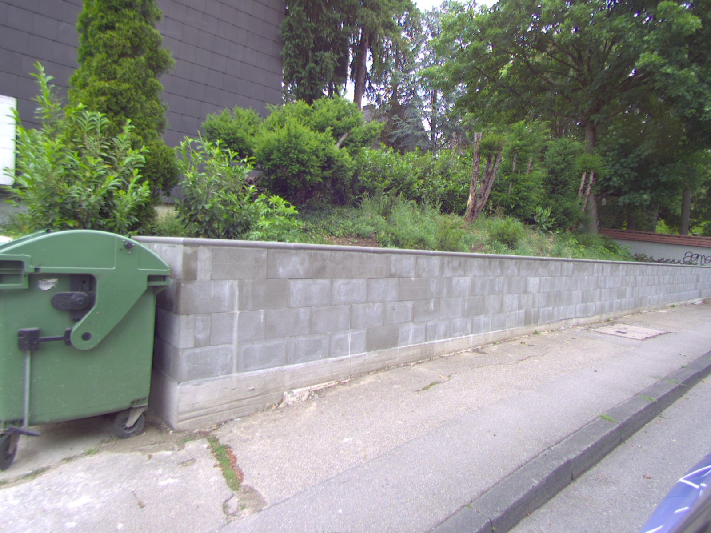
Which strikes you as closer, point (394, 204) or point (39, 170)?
point (39, 170)

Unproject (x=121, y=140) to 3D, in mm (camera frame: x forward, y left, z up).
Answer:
(4559, 2473, 1285)

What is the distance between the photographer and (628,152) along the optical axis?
1766cm

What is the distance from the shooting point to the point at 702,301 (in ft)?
47.3

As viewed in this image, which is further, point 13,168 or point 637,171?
point 637,171

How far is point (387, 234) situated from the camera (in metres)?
7.12

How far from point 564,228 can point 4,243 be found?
13960 millimetres

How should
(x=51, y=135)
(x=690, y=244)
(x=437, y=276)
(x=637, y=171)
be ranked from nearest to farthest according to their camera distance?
(x=51, y=135)
(x=437, y=276)
(x=637, y=171)
(x=690, y=244)

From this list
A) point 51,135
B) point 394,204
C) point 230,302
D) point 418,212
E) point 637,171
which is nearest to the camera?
point 230,302

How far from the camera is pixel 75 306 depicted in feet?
9.04

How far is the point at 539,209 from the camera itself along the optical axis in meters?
13.4

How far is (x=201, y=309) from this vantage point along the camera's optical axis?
3366 mm

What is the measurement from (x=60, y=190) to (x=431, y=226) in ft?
20.6

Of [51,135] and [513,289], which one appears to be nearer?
[51,135]

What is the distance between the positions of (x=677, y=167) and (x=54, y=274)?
19.5m

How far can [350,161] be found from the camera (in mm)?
6954

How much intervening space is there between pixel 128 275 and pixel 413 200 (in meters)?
7.55

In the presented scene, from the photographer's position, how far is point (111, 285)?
283 centimetres

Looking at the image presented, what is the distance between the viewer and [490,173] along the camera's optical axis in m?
10.4

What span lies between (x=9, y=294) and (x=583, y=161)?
15.8 m

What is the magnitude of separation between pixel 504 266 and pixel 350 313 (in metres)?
2.99

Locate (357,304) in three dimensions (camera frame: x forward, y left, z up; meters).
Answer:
(4.48, -0.02, -0.38)

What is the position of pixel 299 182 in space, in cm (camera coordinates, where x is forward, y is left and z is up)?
(641, 82, 118)
